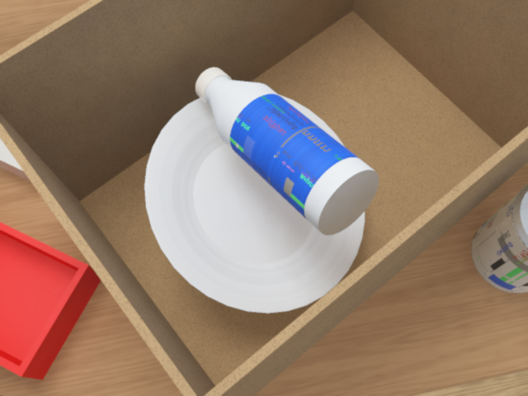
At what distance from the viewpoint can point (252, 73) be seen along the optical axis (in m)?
0.600

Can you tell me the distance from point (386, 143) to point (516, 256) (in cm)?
18.1

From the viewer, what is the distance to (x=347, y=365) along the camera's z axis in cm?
50.7

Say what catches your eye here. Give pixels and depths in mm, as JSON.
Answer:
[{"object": "bottle", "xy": [289, 152], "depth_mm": 395}]

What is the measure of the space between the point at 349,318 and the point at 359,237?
0.077 metres

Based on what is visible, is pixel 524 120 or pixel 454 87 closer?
pixel 524 120

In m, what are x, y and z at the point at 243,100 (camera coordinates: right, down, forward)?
(-0.015, -0.075, 0.430)

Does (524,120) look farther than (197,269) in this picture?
Yes

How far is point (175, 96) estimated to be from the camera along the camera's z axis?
21.15 inches

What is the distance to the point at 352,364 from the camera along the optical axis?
0.507 meters

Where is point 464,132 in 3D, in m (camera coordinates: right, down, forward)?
(0.208, -0.068, 0.586)

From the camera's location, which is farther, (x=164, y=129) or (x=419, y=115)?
(x=419, y=115)

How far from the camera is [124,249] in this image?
0.547 m

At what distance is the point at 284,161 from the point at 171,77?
6.71 inches

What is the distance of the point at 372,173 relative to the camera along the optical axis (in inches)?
15.31

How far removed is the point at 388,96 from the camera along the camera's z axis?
60.3cm

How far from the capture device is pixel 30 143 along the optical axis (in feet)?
1.475

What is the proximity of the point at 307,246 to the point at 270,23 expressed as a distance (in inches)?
8.69
